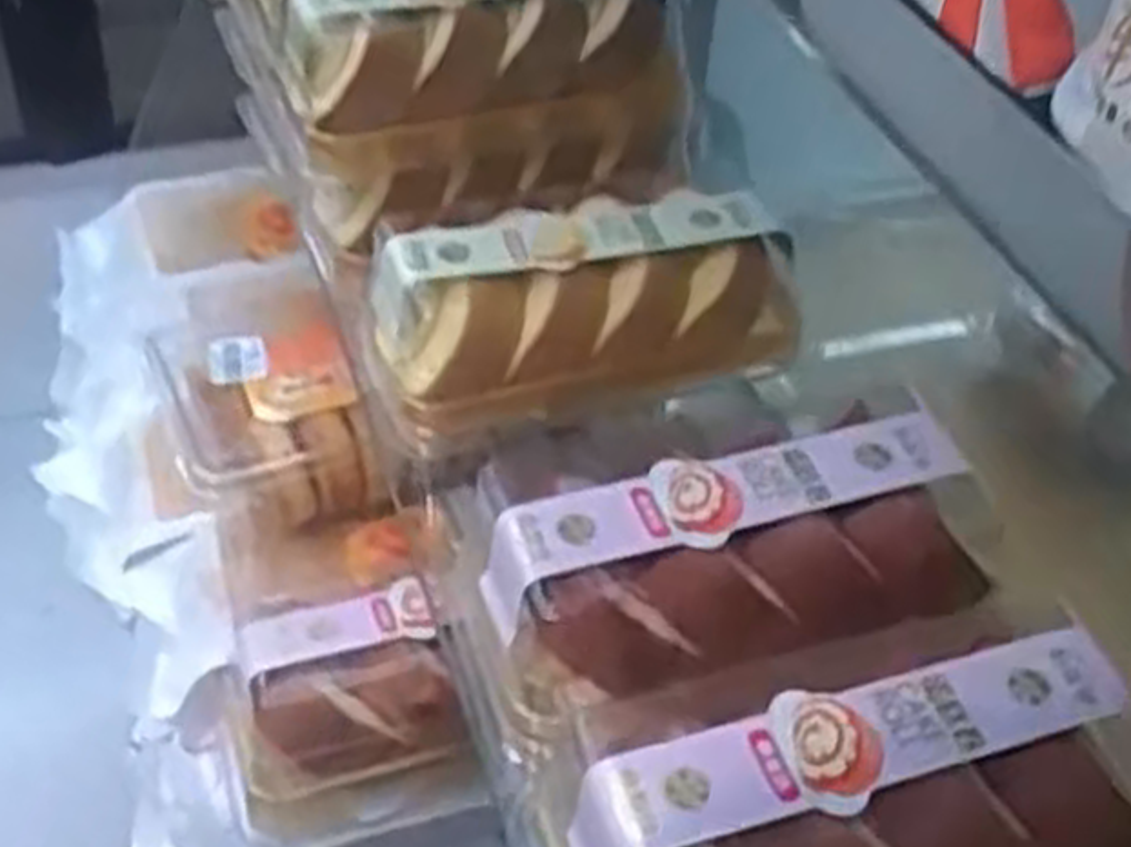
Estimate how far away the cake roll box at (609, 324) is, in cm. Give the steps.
Edges: (365, 353), (791, 274)
True size ~ 20.4 cm
Size in the image = sqrt((791 - 365)**2 + (353 - 274)**2) = 433 px
Focal length ~ 1430 px
Distance from the camera = focal length * true size / size in the image = 1430 * 20.4 / 433 = 67.4 cm
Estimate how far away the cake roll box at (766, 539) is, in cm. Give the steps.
Edges: (482, 596), (961, 470)
True size ~ 18.6 cm
Size in the image = sqrt((961 - 482)**2 + (596 - 470)**2) = 495 px
Distance from the camera = focal length * true size / size in the image = 1430 * 18.6 / 495 = 53.7 cm
